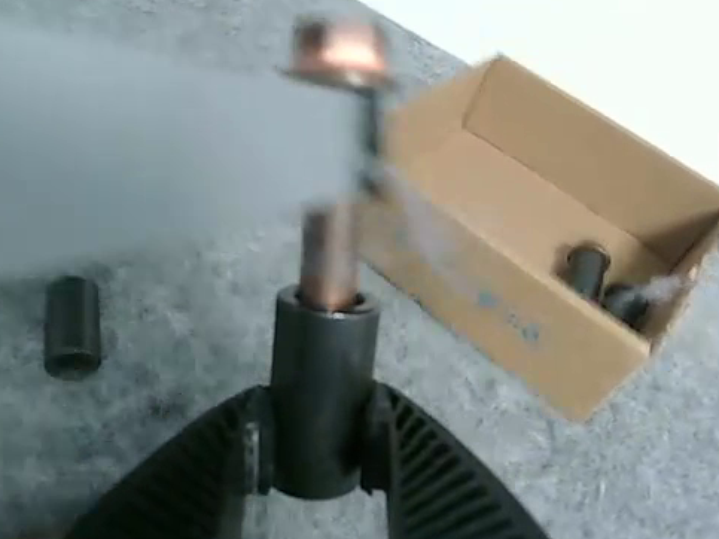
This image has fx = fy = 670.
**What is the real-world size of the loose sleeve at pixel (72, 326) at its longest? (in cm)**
Around 3.8 centimeters, longest side.

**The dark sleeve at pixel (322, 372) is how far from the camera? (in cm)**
10.7 centimeters from the camera.

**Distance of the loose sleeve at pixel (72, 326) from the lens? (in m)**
The depth is 0.228 meters.

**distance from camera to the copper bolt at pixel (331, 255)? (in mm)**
105 millimeters or so.

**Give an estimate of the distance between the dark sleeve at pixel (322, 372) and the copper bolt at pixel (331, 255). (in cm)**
Approximately 1.9 centimeters.

